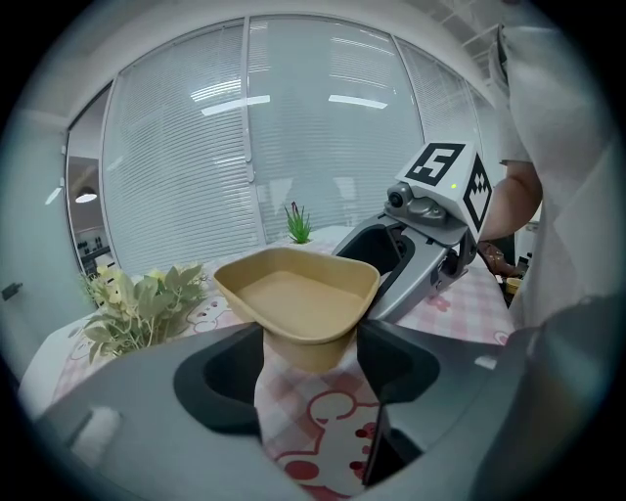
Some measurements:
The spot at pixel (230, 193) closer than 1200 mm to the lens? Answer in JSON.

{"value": true}

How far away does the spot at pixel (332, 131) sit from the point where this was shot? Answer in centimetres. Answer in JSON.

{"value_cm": 63.8}

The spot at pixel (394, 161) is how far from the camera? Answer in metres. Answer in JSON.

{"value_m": 0.746}

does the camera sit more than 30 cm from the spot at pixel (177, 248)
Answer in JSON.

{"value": true}

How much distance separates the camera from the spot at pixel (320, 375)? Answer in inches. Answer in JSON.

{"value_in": 4.3}

